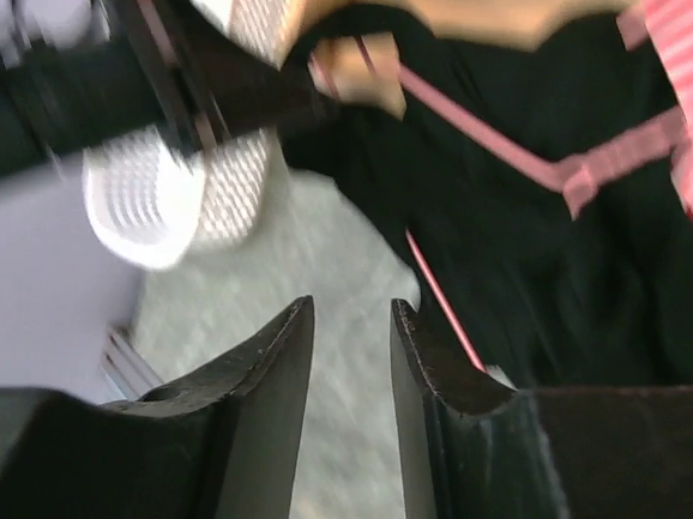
Image-space vertical direction needed to move the black cloth at pixel [619, 296] onto the striped fabric at pixel [688, 7]: up or down?
Answer:
Up.
To widen the gripper's gap from the striped fabric at pixel [688, 7], is a move to the left or to the right needed?
Answer:
Left.
Right or left? Which way must the black cloth at pixel [619, 296] be moved for it to appear horizontally centred in the photo?
Answer:
Left.
So if the arm pushes the gripper 20 centimetres forward, do the fingertips end up past the striped fabric at pixel [688, 7] or not?
Answer:
Yes.
